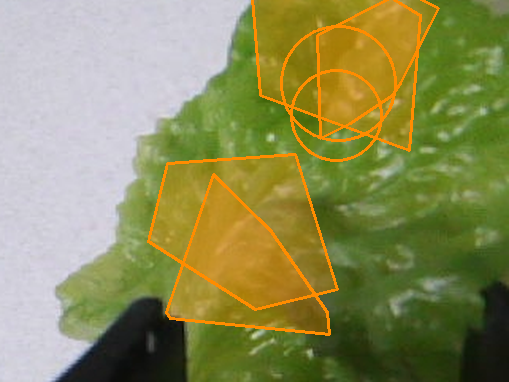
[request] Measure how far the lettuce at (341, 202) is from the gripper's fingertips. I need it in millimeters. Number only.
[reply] 33
